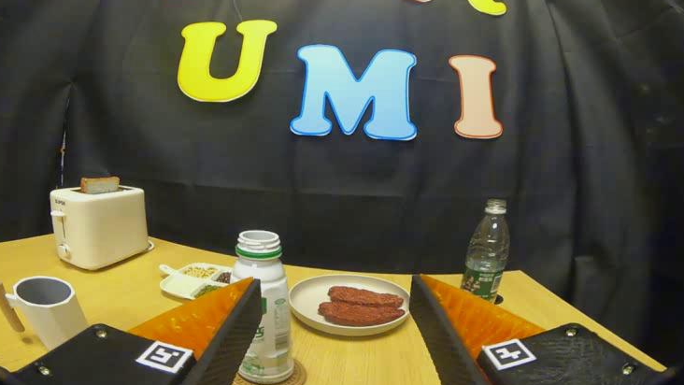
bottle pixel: <271, 309>
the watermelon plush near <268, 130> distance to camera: watermelon plush not found
